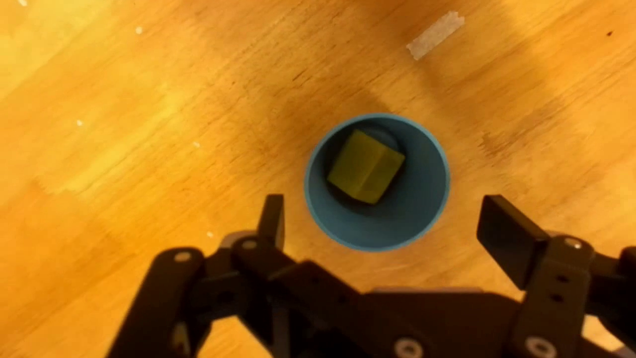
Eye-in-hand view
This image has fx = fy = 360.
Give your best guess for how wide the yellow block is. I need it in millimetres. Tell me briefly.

About 40 mm across.

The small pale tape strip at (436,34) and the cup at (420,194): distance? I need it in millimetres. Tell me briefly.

Roughly 116 mm in a straight line.

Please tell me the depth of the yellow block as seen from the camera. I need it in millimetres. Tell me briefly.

Depth: 241 mm.

